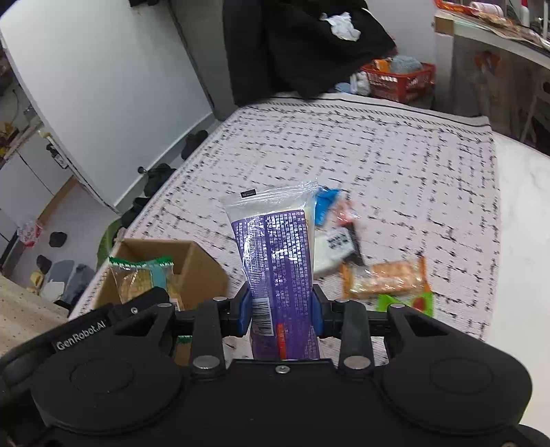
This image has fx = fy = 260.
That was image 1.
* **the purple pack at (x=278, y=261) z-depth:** 12.5 centimeters.
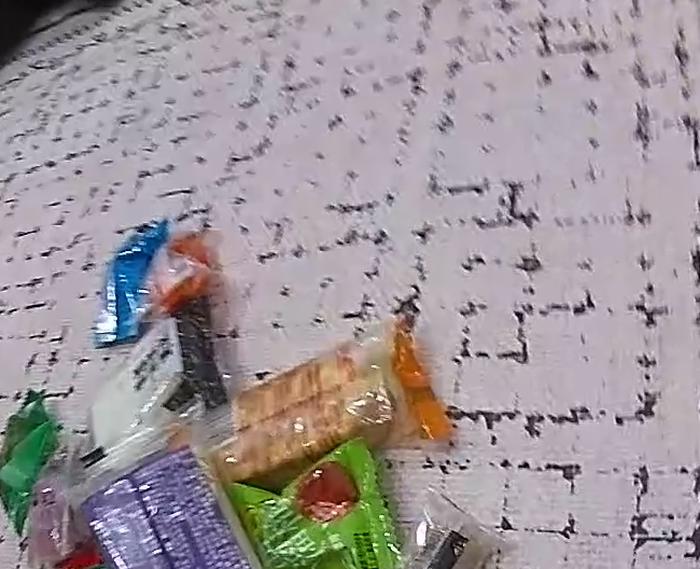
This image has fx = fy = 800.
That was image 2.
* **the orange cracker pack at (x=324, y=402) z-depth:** 26.4 centimeters.
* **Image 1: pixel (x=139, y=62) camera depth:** 102.7 centimeters.
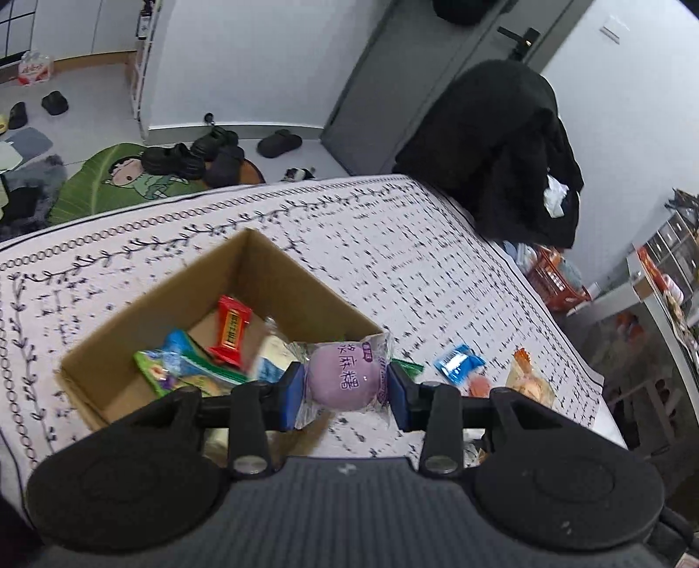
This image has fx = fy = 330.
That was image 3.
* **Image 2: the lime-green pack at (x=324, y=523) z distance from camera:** 24.8 centimeters.
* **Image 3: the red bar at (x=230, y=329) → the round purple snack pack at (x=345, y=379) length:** 18.1 centimeters.
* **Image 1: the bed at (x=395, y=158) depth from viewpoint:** 39.7 centimeters.
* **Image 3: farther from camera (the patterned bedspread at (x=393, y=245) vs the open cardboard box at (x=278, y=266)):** The patterned bedspread.
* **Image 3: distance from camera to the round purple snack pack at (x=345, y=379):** 13.2 centimeters.
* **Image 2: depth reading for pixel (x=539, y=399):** 25.8 centimeters.
